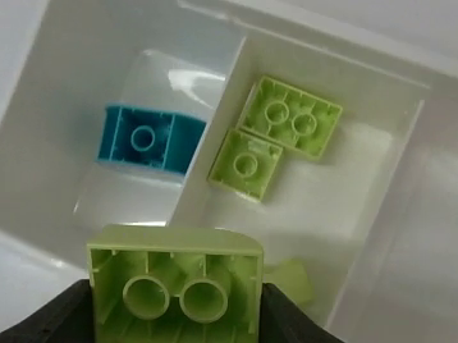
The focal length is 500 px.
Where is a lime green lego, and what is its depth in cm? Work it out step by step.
Location: (284, 114)
Opposite edges: (251, 101), (330, 134)
Apparent size = sqrt((330 - 251)^2 + (134 - 101)^2) = 86 px
True size: about 4.7 cm
Depth = focal length * true size / apparent size = 500 * 4.7 / 86 = 27.3 cm
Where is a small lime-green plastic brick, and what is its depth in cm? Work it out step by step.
Location: (248, 159)
Opposite edges: (235, 189), (256, 137)
Apparent size = sqrt((256 - 235)^2 + (189 - 137)^2) = 56 px
True size: about 3.1 cm
Depth = focal length * true size / apparent size = 500 * 3.1 / 56 = 27.7 cm
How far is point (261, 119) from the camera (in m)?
0.276
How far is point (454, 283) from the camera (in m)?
0.276
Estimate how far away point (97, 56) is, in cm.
27.6
